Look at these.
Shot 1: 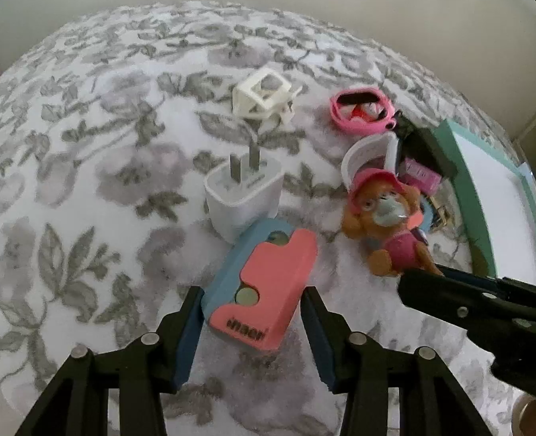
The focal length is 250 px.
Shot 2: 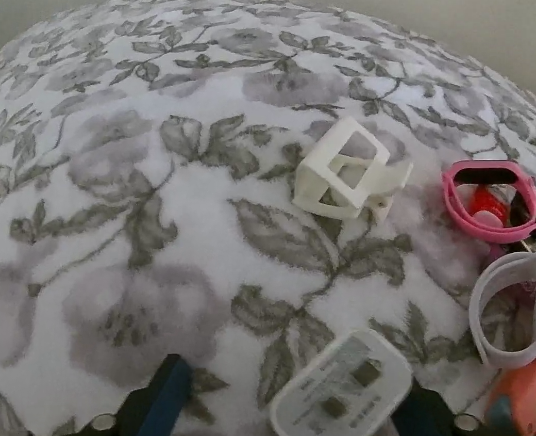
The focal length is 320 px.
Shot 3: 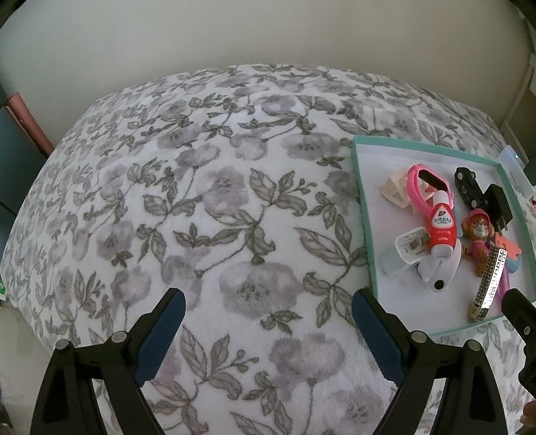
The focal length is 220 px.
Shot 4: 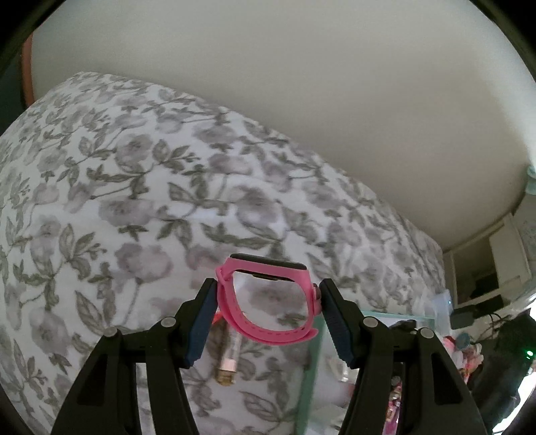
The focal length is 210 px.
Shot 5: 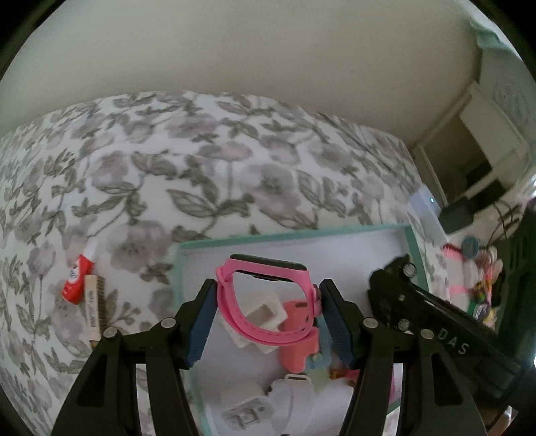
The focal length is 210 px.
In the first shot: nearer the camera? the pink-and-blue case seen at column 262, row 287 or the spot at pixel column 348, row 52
the pink-and-blue case seen at column 262, row 287
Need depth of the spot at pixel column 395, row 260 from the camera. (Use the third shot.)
17.2 cm
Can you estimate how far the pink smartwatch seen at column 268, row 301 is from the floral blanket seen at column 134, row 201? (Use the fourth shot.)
20.0 cm
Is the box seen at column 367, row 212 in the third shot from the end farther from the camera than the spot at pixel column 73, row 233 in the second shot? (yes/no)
yes
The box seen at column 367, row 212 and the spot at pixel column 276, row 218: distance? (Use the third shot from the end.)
9.5 cm
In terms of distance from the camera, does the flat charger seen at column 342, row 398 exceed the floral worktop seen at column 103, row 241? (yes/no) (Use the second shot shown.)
no
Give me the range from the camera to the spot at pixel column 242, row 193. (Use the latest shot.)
23.1 cm
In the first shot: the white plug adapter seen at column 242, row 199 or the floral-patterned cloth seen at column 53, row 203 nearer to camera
the white plug adapter
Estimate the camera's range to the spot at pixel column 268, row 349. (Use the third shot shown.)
17.6 cm
